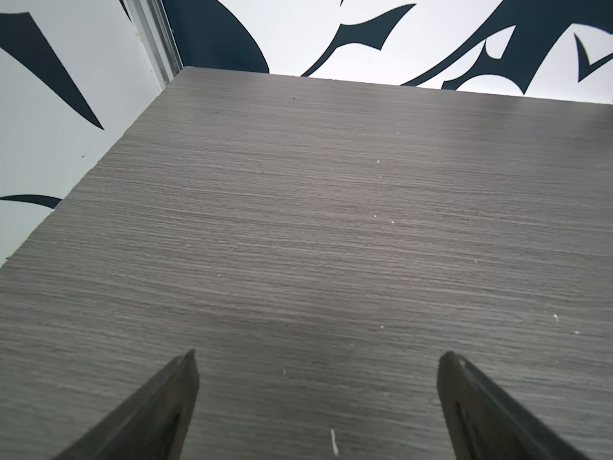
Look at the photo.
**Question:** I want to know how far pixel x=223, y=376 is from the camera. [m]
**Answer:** 0.151 m

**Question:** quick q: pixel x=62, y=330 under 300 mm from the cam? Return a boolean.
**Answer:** true

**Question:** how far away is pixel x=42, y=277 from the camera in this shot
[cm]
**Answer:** 19.0 cm

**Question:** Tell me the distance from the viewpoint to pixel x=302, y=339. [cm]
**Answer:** 16.3 cm

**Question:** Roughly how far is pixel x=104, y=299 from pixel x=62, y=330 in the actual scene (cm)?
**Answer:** 2.5 cm

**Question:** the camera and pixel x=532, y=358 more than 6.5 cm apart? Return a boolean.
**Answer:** true

